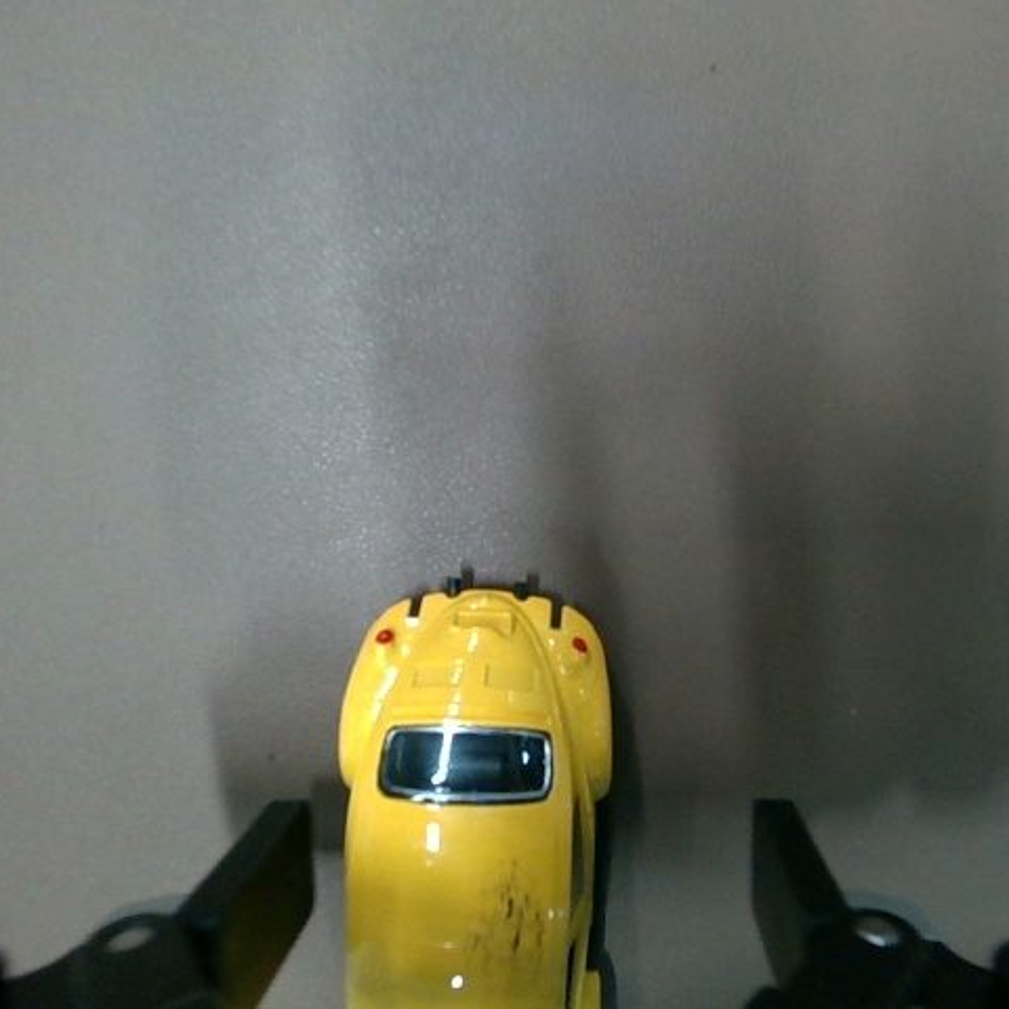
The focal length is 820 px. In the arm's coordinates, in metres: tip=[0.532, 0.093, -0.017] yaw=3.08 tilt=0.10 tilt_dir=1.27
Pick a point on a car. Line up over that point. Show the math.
Car: at (469, 818)
Where the gripper would land: (533, 821)
Offset right in the picture ~ -0.005 m
Offset up in the picture ~ 0.028 m
Picture right, in the arm's axes = (cos(yaw), sin(yaw)) = (cos(3.08), sin(3.08)) = (-0.998, 0.062)
Picture up, in the arm's axes = (-sin(yaw), cos(yaw)) = (-0.062, -0.998)
Move = offset right * picture right + offset up * picture up = -0.005 * (-0.998, 0.062) + 0.028 * (-0.062, -0.998) = (0.003, -0.028) m
Target = tip + move = (0.532, 0.093) + (0.003, -0.028) = (0.535, 0.065) m
Distance to move = sqrt(0.003**2 + (-0.028)**2) = 0.028 m
Already lined up (within 0.02 m)? 0.028 >= 0.02, so no
